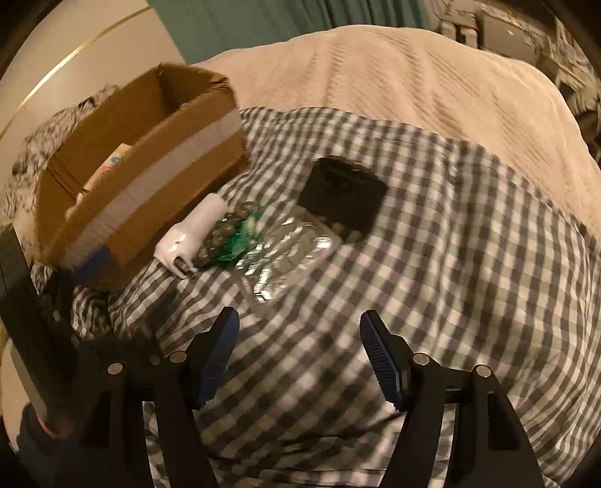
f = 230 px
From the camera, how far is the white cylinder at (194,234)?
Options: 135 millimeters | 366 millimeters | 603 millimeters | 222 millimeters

222 millimeters

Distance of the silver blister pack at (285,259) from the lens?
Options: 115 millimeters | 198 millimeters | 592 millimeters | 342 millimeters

198 millimeters

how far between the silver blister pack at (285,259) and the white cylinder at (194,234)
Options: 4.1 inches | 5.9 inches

4.1 inches

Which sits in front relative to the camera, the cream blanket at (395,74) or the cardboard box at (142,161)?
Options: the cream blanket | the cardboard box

the cardboard box

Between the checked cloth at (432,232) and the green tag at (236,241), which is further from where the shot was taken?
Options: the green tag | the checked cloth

the green tag

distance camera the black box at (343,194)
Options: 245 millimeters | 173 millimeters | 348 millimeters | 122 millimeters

173 millimeters

